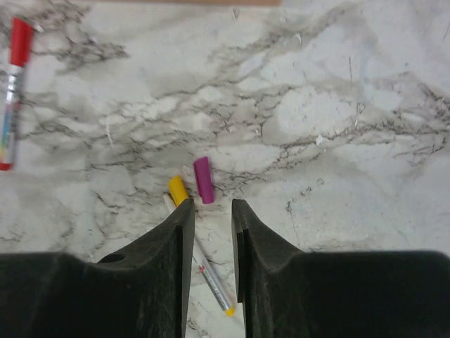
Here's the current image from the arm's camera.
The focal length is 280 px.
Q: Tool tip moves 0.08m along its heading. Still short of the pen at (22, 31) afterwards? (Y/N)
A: Y
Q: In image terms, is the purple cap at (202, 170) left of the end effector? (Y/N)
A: Y
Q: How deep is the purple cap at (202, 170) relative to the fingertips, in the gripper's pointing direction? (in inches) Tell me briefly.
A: The gripper's remaining advance to be level with the purple cap at (202, 170) is 2.9in.
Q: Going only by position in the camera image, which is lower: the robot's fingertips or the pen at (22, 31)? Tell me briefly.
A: The robot's fingertips are lower in the camera image.
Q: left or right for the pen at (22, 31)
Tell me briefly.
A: The side of the gripper that the pen at (22, 31) is on is the left.
